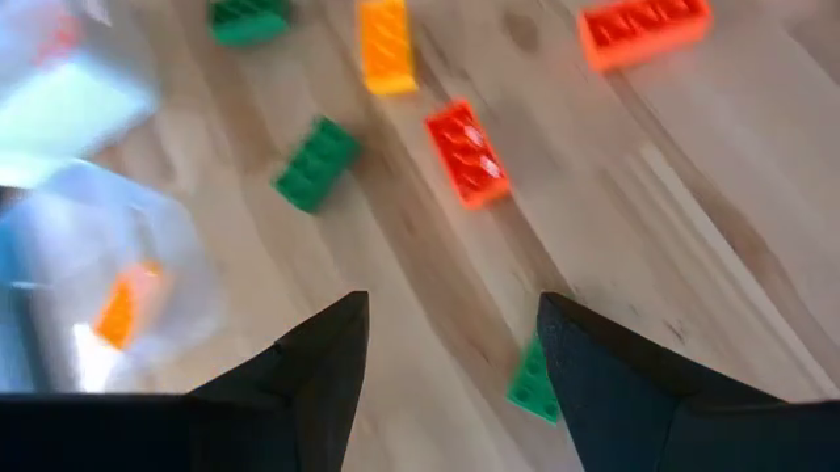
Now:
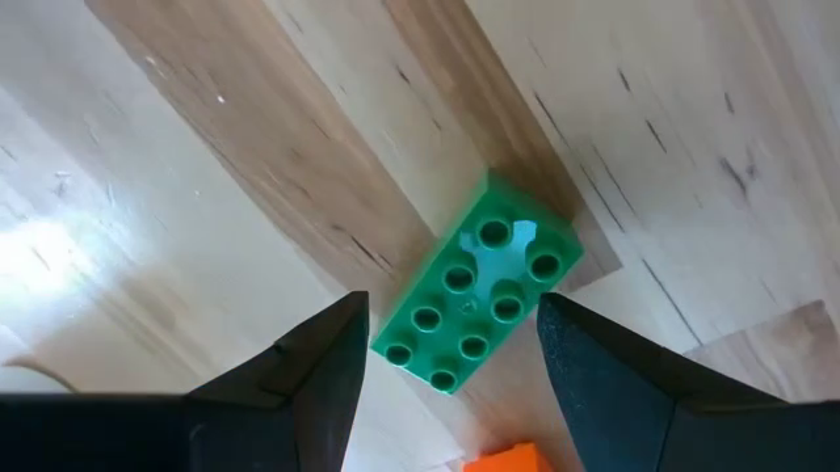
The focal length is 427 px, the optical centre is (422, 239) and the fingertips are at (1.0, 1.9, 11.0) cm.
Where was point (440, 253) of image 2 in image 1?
[528, 355]
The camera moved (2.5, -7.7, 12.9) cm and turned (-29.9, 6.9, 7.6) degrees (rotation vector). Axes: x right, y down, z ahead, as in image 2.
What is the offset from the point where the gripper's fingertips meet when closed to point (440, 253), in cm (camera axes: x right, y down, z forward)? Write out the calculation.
In image 1: (528, 355)
Lens distortion: small
With the camera's turn undone = (528, 355) rotated by (29.9, -6.9, -7.6) degrees = (473, 116)
Parallax in y = 116 - 253 = -137 px
Pixels from centre = 116 - 239 = -123 px
Depth = (focal length * move down - pixels from centre * move ahead) / parallax = (427 * (-7.7) - (-123) * 12.9) / (-137) = (-3287.9 - (-1586.7)) / (-137) = -1701.2 / (-137) = 12.4 cm
Right of the camera = (x - centre x) * depth / focal length = (440 - 422) * 12.4 / 427 = 0.5 cm
Down from the camera = (y - centre y) * depth / focal length = (253 - 239) * 12.4 / 427 = 0.4 cm
Offset = (right, down, depth) - fingertips = (0.5, 0.4, 12.4) - (1.0, 1.9, 11.0) = (-0.5, -1.5, 1.4) cm
Between the fingers? no
